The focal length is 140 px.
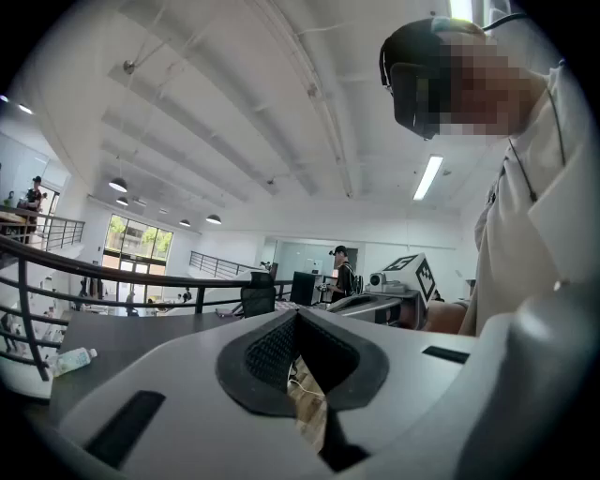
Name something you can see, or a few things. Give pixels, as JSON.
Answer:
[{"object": "plastic bottle", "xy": [70, 359]}]

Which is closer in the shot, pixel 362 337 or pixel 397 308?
pixel 362 337

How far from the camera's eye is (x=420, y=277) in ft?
0.606

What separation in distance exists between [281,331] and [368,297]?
19.8 cm

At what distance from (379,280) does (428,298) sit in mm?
92

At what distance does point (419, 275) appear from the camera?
18.5cm

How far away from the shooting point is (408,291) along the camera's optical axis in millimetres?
187

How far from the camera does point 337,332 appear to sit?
0.070m

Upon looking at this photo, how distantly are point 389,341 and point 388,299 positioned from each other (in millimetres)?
167

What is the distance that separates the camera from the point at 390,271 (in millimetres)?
226

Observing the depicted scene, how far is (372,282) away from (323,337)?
21.1 centimetres

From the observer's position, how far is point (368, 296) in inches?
8.91

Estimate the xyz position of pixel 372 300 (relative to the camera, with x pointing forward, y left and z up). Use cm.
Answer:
(21.3, -12.0, -10.4)

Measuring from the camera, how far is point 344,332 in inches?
2.72

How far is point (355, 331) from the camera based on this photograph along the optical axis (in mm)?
69

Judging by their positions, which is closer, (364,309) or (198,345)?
(198,345)

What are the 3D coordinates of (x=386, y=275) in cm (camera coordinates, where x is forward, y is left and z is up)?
(23.2, -15.5, -6.6)
